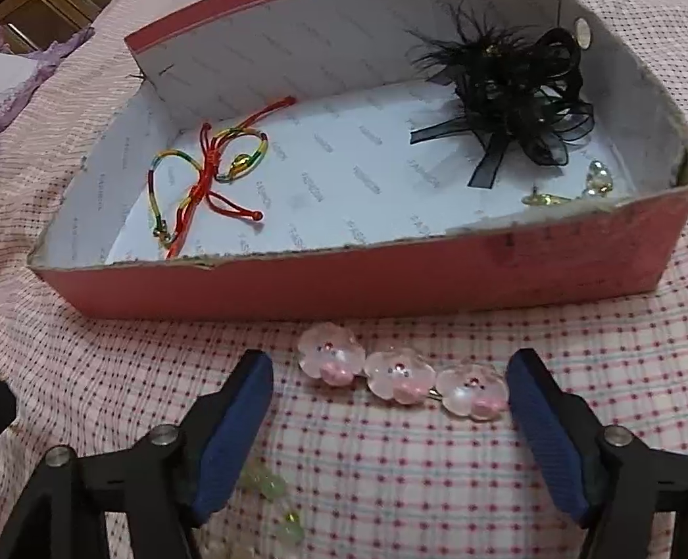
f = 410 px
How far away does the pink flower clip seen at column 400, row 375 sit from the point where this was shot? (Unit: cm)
~11.9 centimetres
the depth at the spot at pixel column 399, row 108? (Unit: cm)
~20.8 centimetres
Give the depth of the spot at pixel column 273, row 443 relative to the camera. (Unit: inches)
~4.8 inches
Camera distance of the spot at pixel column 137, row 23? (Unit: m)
~0.551 metres
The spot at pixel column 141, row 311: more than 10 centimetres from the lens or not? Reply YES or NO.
YES
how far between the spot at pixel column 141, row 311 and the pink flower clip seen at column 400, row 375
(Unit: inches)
~4.4 inches
